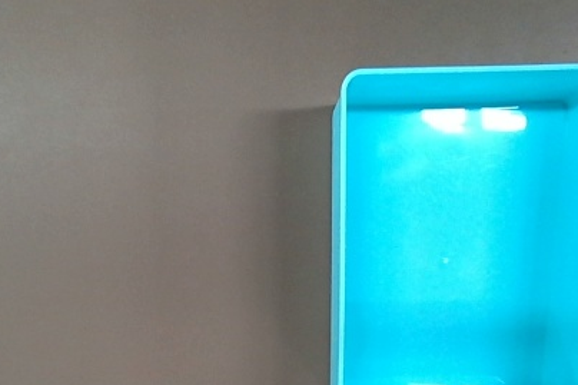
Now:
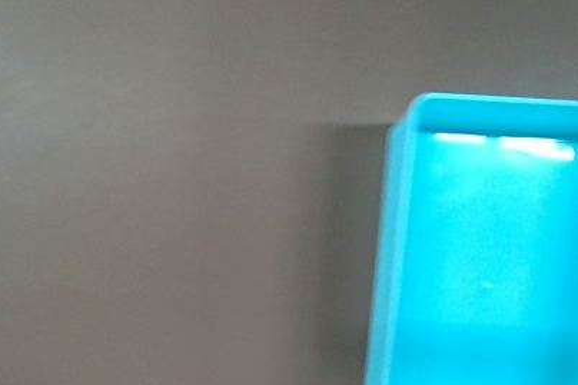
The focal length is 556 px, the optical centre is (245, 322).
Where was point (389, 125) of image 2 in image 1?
[332, 106]
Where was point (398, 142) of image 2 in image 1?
[336, 123]
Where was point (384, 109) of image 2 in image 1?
[324, 91]
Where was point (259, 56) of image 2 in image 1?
[194, 48]
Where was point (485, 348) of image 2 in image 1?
[450, 324]
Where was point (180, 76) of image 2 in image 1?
[117, 74]
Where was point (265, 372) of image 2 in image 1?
[229, 365]
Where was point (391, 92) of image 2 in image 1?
[330, 73]
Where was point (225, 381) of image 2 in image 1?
[190, 377]
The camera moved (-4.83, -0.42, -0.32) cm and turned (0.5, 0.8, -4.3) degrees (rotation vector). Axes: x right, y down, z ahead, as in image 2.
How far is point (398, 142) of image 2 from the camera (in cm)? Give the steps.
Same point in image 1: (336, 123)
Lens distortion: small
With the camera's turn undone = (336, 123) rotated by (-0.5, -0.8, 4.3) degrees = (342, 136)
Disparity in x = 342 − 398 = -56 px
Pixels from centre = 342 − 245 = 97 px
Depth = (focal length × move right − pixels from centre × move ahead) / disparity = (556 × (-4.83) − 97 × (-0.32)) / (-56) = (-2685.48 − (-31.04)) / (-56) = -2654.44 / (-56) = 47.4 cm
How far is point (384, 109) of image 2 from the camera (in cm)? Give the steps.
Same point in image 1: (324, 91)
Lens distortion: small
With the camera's turn undone = (324, 91) rotated by (-0.5, -0.8, 4.3) degrees = (333, 103)
Disparity in x = 333 − 384 = -51 px
Pixels from centre = 333 − 245 = 88 px
Depth = (focal length × move right − pixels from centre × move ahead) / disparity = (556 × (-4.83) − 88 × (-0.32)) / (-51) = (-2685.48 − (-28.16)) / (-51) = -2657.32 / (-51) = 52.1 cm
